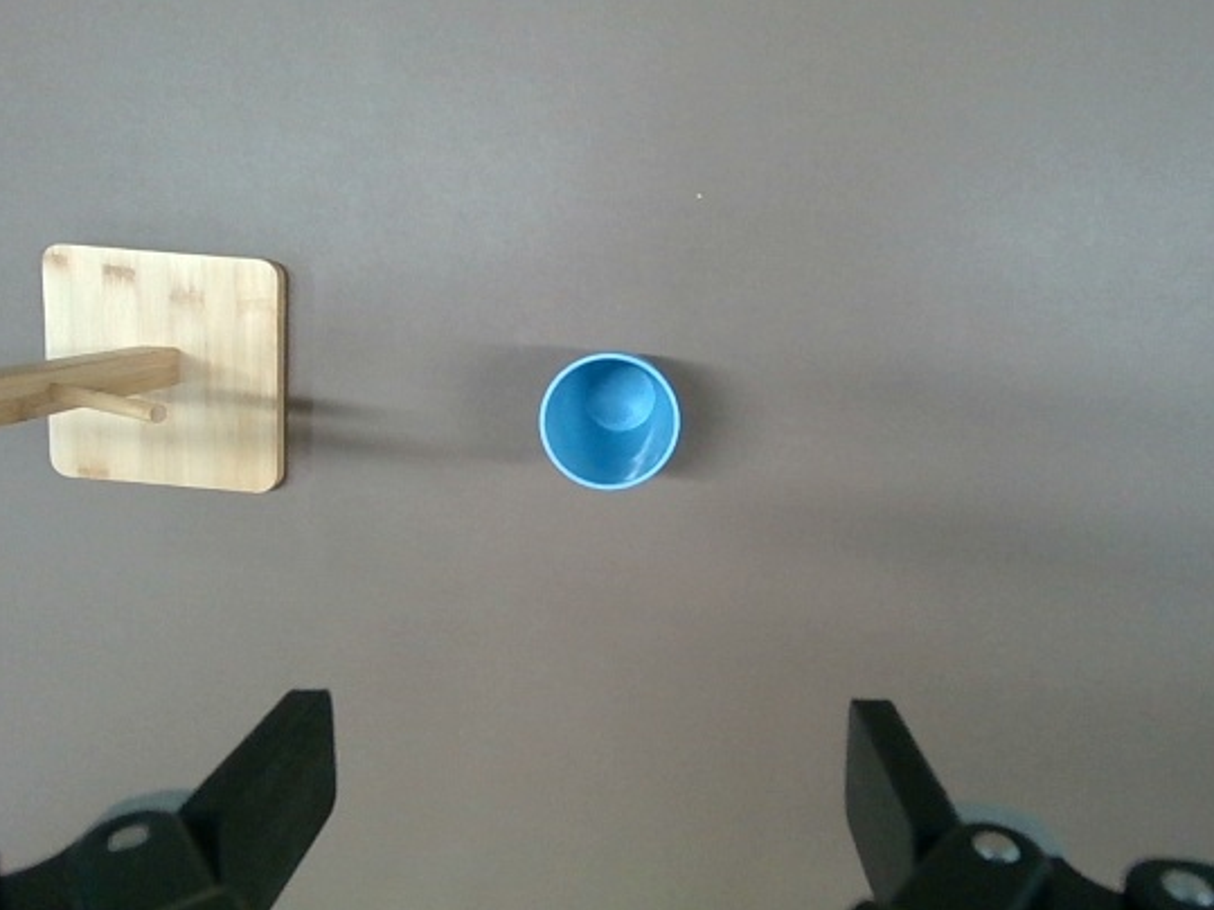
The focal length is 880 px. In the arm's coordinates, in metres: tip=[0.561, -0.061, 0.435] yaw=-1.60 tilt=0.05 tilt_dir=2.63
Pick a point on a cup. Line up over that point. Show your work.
Cup: at (611, 426)
Spot straight below the gripper: (645, 429)
Offset right in the picture ≈ -0.023 m
Offset up in the picture ≈ 0.000 m
Picture right, in the arm's axes = (cos(yaw), sin(yaw)) = (cos(-1.60), sin(-1.60)) = (-0.029, -1.000)
Picture up, in the arm's axes = (-sin(yaw), cos(yaw)) = (1.000, -0.029)
Move = offset right × picture right + offset up × picture up = -0.023 × (-0.029, -1.000) + 0.000 × (1.000, -0.029) = (0.001, 0.023) m
Target = tip + move = (0.561, -0.061) + (0.001, 0.023) = (0.562, -0.038) m
Distance to move = √(0.001² + 0.023²) = 0.023 m
Lined up already (within 0.02 m)? 0.023 ≥ 0.02, so no
